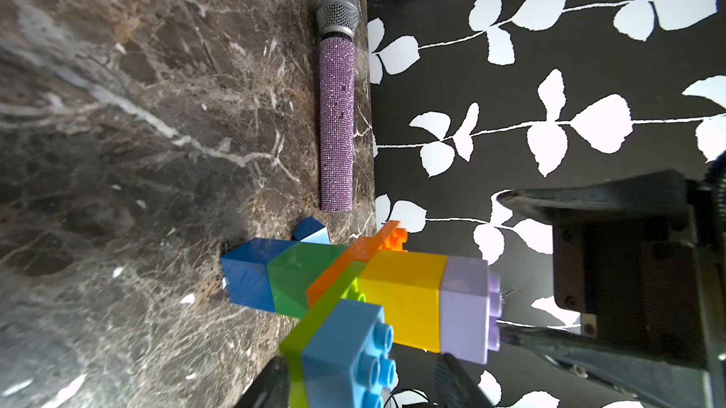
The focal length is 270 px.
sideways offset the light blue prong located at (x=369, y=372) vs gripper
I need it in cm. Answer in JSON. Positive means right.
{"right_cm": 0.4}
